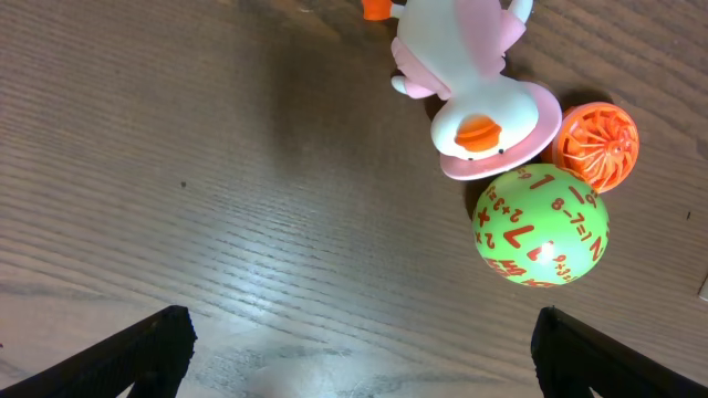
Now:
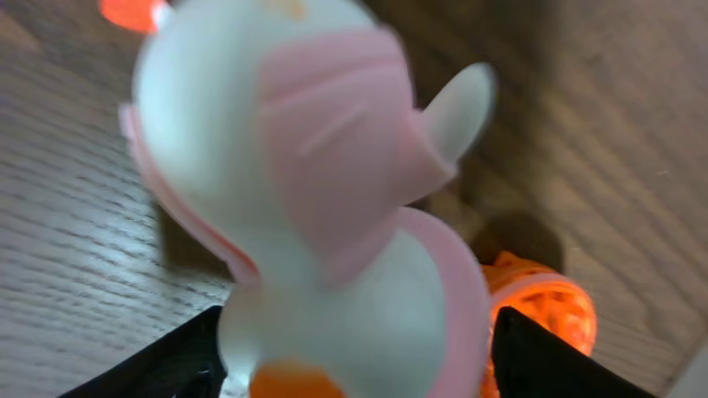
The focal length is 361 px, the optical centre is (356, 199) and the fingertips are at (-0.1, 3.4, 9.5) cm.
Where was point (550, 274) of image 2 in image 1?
[599, 102]
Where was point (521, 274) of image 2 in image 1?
[581, 105]
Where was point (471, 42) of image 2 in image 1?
out of view
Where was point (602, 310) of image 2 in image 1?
[657, 144]
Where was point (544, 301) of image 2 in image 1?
[597, 117]
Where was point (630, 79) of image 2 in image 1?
out of view
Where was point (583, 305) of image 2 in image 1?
[624, 118]
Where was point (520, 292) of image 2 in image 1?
[581, 112]
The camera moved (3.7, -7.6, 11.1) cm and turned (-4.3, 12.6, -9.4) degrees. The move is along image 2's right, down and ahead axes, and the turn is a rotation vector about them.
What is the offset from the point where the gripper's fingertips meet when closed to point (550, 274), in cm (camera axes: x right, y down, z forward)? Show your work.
Match in image 1: (599, 102)
Lens distortion: small
Without the rotation = (599, 102) rotated by (4.3, -12.6, 9.4) degrees = (513, 117)
Disparity in y = 117 - 274 = -157 px
Pixels from centre = 117 - 199 = -82 px
Depth = (focal length * move down - pixels from centre * move ahead) / disparity = (361 * (-7.6) - (-82) * 11.1) / (-157) = (-2743.6 - (-910.2)) / (-157) = -1833.4 / (-157) = 11.7 cm
Right of the camera = (x - centre x) * depth / focal length = (550 - 356) * 11.7 / 361 = 6.3 cm
Down from the camera = (y - centre y) * depth / focal length = (274 - 199) * 11.7 / 361 = 2.4 cm
Offset = (right, down, depth) - fingertips = (6.3, 2.4, 11.7) - (-0.1, 3.4, 9.5) = (6.4, -1.0, 2.2) cm
Is that point where the fingertips would close? no
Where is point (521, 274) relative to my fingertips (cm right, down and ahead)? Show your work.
Match in image 1: (581, 105)
Lens distortion: small
Without the rotation = (581, 105) rotated by (4.3, -12.6, 9.4) degrees = (499, 116)
Disparity in y = 116 - 274 = -158 px
Pixels from centre = 116 - 199 = -83 px
Depth = (focal length * move down - pixels from centre * move ahead) / disparity = (361 * (-7.6) - (-83) * 11.1) / (-158) = (-2743.6 - (-921.3)) / (-158) = -1822.3 / (-158) = 11.5 cm
Right of the camera = (x - centre x) * depth / focal length = (521 - 356) * 11.5 / 361 = 5.3 cm
Down from the camera = (y - centre y) * depth / focal length = (274 - 199) * 11.5 / 361 = 2.4 cm
Offset = (right, down, depth) - fingertips = (5.3, 2.4, 11.5) - (-0.1, 3.4, 9.5) = (5.4, -1.0, 2.0) cm
Is that point where the fingertips would close? no
